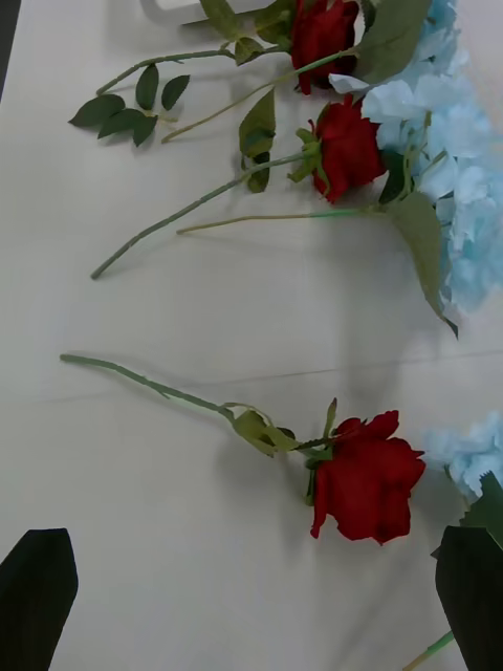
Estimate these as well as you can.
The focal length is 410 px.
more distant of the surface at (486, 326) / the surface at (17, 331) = The surface at (17, 331).
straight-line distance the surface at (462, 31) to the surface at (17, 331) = 577 mm.
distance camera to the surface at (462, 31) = 459 mm.
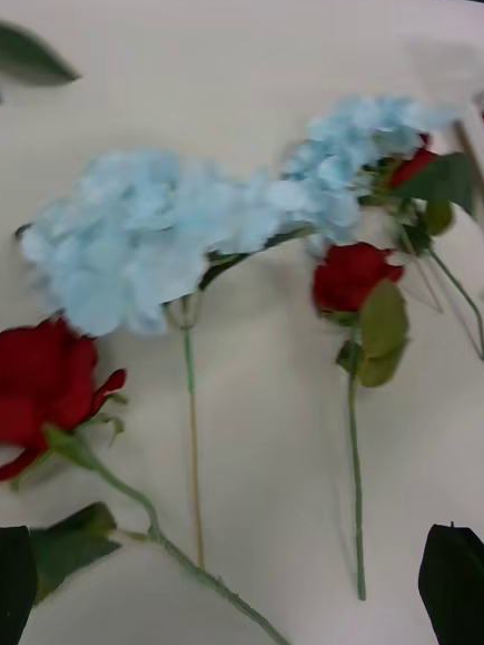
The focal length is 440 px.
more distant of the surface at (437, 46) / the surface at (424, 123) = The surface at (437, 46).
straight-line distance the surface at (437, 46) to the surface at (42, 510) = 832 mm.
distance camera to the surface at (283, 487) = 353 mm.
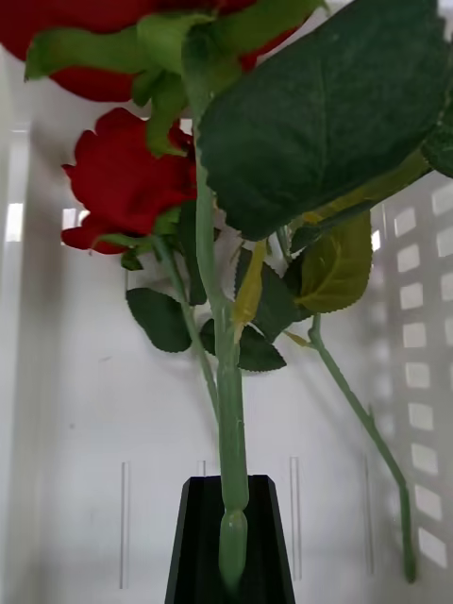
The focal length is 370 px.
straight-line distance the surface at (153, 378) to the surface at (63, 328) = 68 mm.
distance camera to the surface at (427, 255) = 222 mm.
